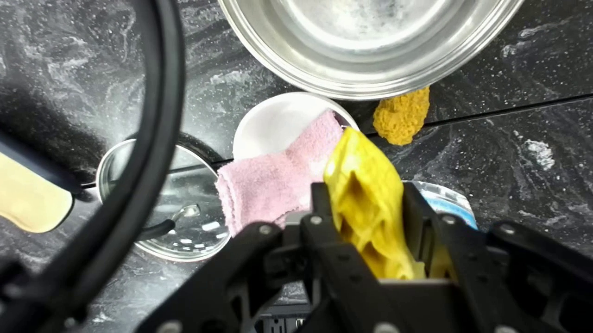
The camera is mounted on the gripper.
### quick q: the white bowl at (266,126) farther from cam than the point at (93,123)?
No

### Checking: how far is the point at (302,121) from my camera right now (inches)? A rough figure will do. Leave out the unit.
13

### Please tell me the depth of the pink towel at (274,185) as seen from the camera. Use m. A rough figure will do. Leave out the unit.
0.30

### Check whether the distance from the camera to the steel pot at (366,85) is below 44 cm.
Yes

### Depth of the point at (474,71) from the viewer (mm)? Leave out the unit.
286

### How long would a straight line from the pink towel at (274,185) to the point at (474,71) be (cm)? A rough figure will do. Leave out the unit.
20

